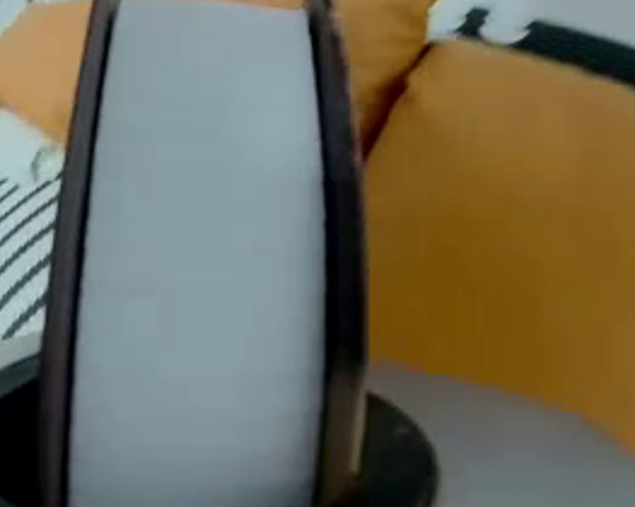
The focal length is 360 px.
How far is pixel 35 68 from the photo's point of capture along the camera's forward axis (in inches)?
17.99

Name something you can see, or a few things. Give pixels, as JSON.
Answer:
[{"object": "book", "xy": [194, 201]}]

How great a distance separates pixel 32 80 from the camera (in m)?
0.457

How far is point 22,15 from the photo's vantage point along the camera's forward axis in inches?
19.06

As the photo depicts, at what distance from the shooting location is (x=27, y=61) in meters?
0.461

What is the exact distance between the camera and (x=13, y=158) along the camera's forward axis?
55.6 centimetres

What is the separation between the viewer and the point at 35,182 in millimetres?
574

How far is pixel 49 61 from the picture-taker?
453mm
